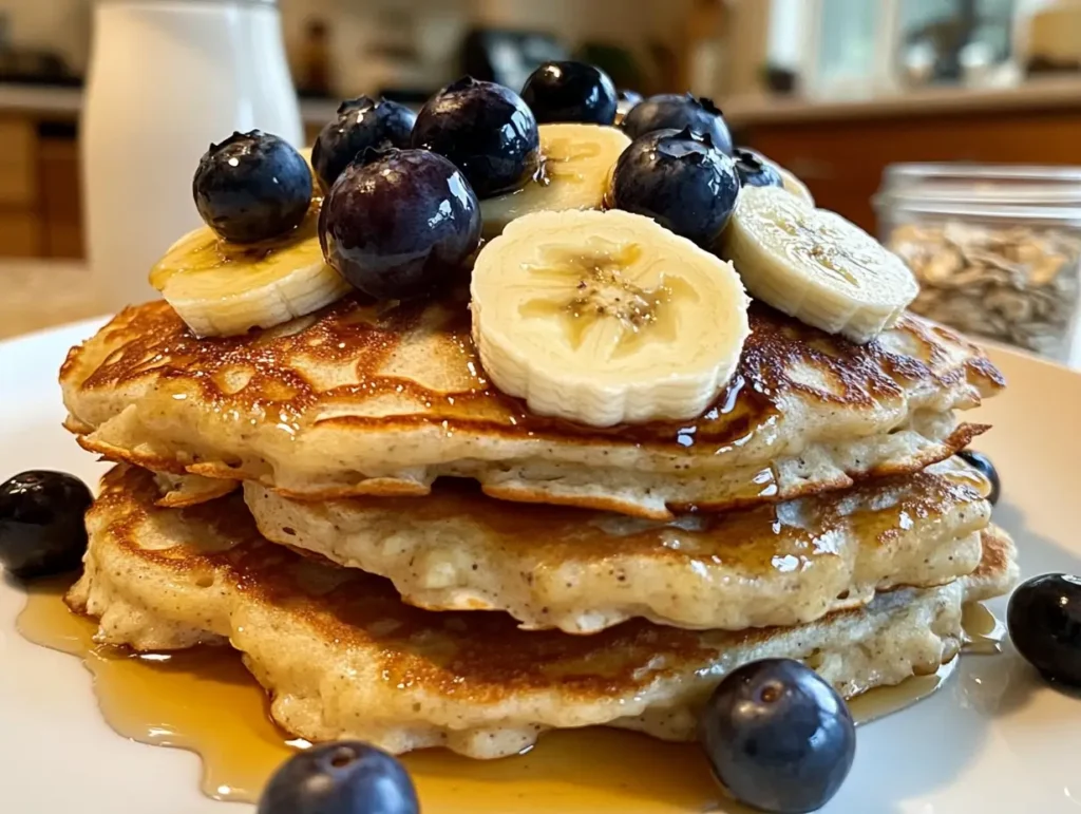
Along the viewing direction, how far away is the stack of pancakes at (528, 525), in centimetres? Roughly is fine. Somewhere near 19 cm.
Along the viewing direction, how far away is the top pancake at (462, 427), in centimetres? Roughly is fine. Somewhere near 18 cm.
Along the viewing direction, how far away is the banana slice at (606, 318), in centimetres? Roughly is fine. Somewhere near 18 cm.
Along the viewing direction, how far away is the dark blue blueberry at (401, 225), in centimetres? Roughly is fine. Somewhere near 19 cm.
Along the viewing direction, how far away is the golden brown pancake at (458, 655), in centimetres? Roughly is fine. Somewhere near 19 cm.
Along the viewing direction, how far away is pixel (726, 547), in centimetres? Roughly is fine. Somewhere near 19 cm.
